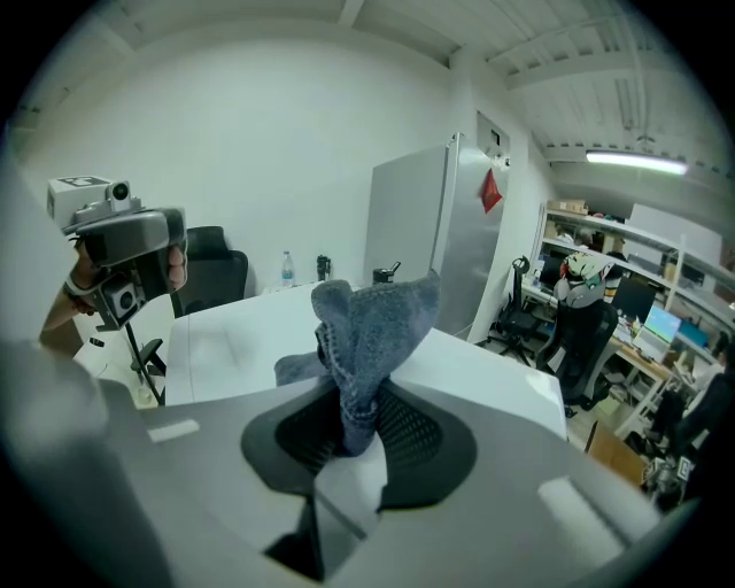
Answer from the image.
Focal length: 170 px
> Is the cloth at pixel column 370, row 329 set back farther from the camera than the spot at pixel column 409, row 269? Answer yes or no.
No.
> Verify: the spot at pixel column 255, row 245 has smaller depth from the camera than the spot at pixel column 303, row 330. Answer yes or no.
No.
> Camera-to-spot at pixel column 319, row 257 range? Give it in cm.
About 102.3 cm.
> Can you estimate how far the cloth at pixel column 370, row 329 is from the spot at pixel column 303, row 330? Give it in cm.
About 15.5 cm.
